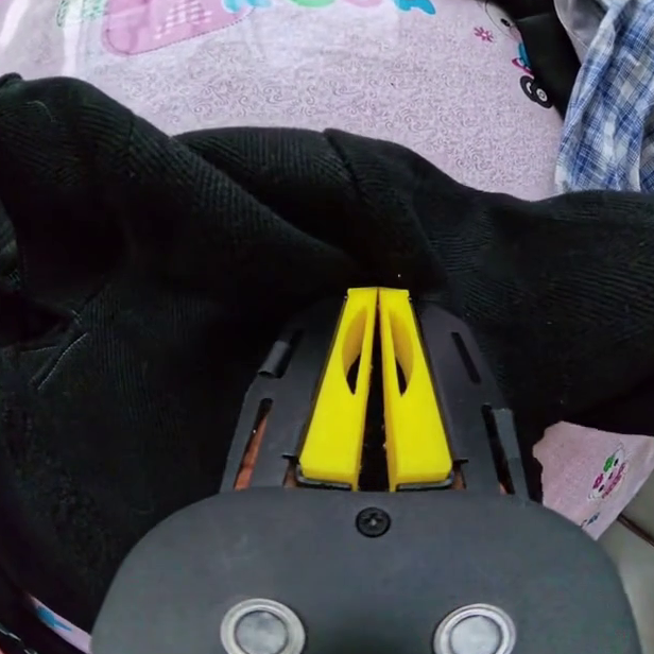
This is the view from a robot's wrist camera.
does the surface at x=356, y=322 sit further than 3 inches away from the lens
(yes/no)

Yes

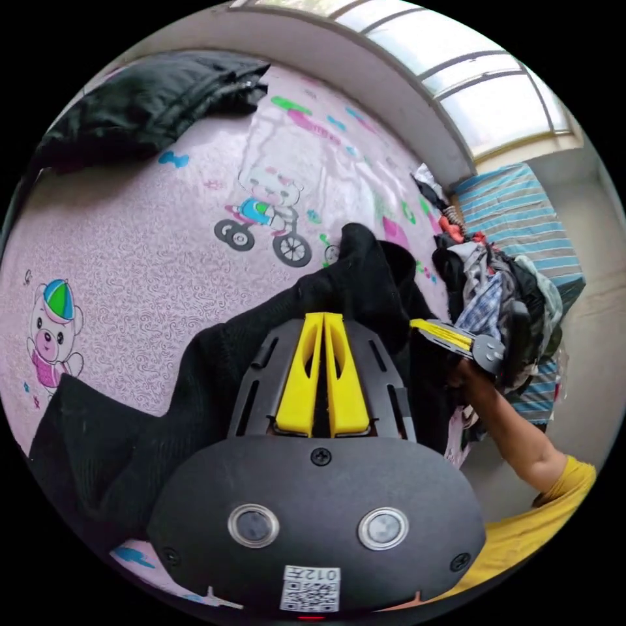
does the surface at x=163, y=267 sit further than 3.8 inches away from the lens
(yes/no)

Yes

